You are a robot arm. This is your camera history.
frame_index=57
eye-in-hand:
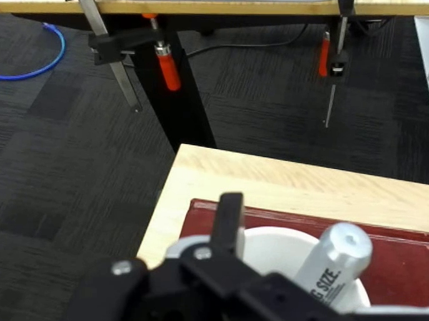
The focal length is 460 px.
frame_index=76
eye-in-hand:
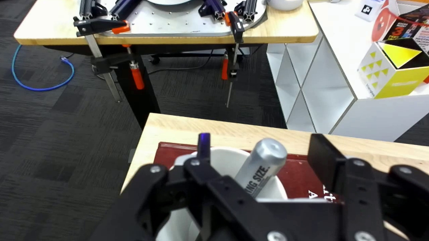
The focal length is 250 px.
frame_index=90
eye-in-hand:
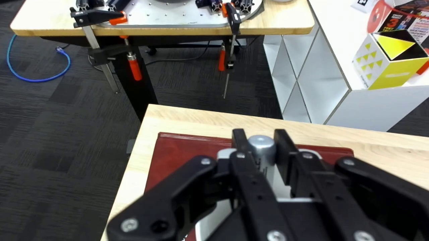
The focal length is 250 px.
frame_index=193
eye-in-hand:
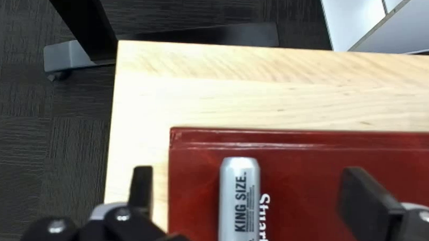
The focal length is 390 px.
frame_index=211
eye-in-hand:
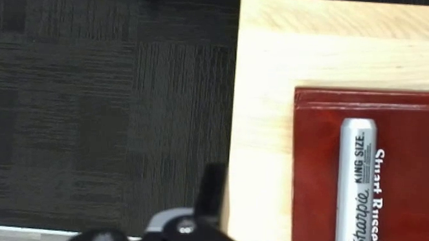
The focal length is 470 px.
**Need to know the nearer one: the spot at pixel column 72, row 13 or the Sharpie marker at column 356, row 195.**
The Sharpie marker at column 356, row 195.

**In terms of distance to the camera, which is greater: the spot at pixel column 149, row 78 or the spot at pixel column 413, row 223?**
The spot at pixel column 149, row 78.

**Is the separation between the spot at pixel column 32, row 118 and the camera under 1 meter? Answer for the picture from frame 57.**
No.

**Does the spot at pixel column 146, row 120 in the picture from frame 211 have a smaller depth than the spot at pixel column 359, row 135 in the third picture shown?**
No.

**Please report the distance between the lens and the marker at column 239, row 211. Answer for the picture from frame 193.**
Approx. 0.200 meters.

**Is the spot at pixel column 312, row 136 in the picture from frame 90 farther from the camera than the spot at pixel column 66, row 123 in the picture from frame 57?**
No.

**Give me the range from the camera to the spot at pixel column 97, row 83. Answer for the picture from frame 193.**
Approx. 1.136 meters.

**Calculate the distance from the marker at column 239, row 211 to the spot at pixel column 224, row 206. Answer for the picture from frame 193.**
Approx. 0.009 meters.

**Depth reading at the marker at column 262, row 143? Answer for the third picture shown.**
Approx. 0.157 meters.

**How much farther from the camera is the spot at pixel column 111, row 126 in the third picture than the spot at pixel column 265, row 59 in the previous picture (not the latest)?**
1.075 meters.

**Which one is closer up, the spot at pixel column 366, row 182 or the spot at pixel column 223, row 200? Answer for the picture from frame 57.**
The spot at pixel column 223, row 200.

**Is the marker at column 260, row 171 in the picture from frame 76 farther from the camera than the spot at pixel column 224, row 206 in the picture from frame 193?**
No.

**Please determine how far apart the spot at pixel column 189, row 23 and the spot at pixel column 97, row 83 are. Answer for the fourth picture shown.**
Approx. 0.329 meters.

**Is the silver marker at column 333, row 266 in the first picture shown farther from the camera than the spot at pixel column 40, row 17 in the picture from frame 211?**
No.

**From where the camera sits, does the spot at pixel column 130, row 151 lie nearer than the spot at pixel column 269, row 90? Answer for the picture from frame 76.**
Yes.

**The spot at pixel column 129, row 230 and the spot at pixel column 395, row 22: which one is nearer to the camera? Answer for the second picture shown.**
The spot at pixel column 129, row 230.

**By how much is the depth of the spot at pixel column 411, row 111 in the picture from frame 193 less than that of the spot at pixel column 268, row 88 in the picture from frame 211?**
0.056 meters.

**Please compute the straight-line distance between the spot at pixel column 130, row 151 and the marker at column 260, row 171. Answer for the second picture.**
Approx. 1.245 meters.

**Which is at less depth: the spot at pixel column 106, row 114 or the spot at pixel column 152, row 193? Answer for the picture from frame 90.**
The spot at pixel column 152, row 193.

